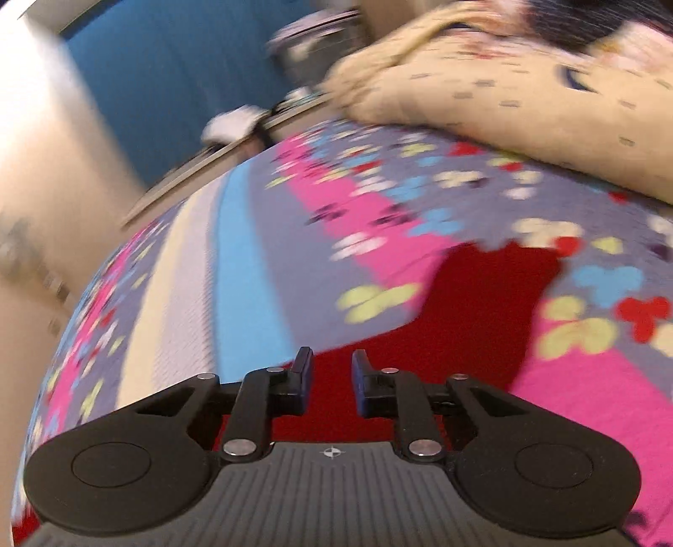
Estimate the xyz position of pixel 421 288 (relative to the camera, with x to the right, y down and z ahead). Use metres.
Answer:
(0.092, 0.006, 0.318)

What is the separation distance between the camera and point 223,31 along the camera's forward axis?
5.414 ft

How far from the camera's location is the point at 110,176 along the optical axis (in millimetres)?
1579

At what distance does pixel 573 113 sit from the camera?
0.934 ft

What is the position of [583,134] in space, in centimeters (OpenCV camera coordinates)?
(33.2, -19.6, 28.2)

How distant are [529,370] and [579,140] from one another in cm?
32.8

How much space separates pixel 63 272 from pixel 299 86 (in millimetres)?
1981

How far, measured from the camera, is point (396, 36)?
2.411 ft

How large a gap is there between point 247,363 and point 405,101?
64.1 cm

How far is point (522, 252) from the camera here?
0.961 ft

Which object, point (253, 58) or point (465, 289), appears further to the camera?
point (253, 58)

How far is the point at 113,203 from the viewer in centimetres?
149.4

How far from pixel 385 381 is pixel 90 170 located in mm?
2011

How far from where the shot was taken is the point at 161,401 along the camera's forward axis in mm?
73

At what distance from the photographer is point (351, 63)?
84.4 cm

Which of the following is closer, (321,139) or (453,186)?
(453,186)

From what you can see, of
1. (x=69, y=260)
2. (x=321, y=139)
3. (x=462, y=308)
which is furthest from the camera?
(x=69, y=260)

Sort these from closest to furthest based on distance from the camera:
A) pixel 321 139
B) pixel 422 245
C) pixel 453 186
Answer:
1. pixel 422 245
2. pixel 453 186
3. pixel 321 139

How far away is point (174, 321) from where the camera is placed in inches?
18.65

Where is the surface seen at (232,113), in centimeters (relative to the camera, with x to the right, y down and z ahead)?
(-59.6, -100.5, 162.5)

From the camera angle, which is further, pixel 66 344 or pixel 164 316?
pixel 66 344

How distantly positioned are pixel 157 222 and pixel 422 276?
1162 millimetres

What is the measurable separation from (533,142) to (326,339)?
1.369 ft
